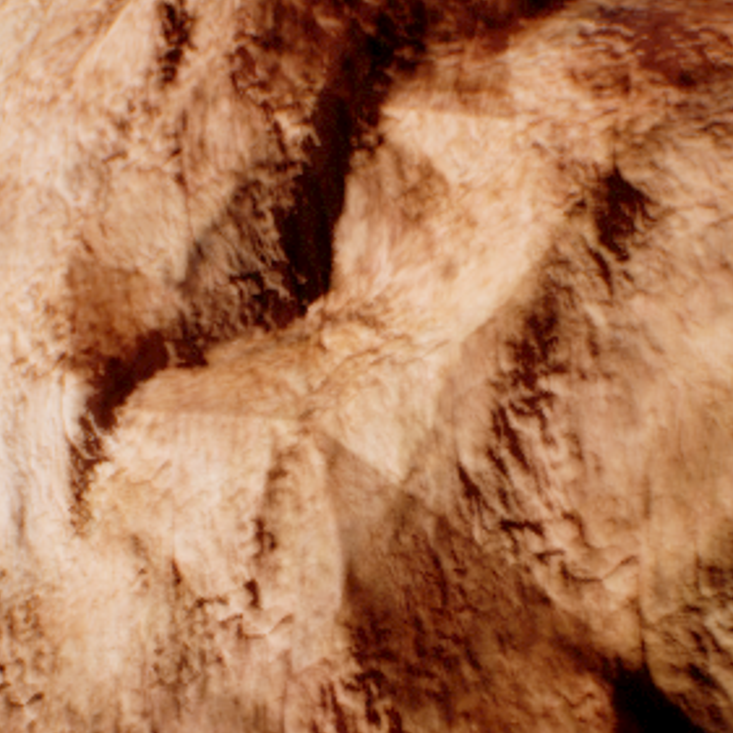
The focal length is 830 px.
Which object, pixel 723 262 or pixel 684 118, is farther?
pixel 684 118

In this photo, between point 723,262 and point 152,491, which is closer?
point 723,262

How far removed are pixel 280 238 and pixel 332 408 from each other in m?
0.98

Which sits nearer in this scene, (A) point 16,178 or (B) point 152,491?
(B) point 152,491

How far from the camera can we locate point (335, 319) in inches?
127

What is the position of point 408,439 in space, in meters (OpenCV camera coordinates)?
(0.13, 0.25, 2.64)

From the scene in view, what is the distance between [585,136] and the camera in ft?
9.25

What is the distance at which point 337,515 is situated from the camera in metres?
2.63

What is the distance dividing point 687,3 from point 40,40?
10.8 feet

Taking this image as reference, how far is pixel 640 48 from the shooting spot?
10.0ft

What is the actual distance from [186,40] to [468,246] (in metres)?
1.79

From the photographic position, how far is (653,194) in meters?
2.49

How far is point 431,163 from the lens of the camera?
3218mm

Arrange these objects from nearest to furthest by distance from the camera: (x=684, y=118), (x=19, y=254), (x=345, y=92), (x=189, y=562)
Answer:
(x=684, y=118)
(x=189, y=562)
(x=345, y=92)
(x=19, y=254)

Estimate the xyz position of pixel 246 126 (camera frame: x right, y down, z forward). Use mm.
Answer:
(-474, -906, 3621)

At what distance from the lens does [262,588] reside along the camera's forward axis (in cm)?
268

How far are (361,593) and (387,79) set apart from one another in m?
2.00

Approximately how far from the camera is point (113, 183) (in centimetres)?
386

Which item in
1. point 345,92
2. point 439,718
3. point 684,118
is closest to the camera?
point 439,718

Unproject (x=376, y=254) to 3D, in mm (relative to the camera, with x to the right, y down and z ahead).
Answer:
(42, -382, 3271)

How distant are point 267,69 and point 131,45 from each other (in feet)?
2.63

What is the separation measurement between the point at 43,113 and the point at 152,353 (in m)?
1.49

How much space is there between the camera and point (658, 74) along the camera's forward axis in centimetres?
292
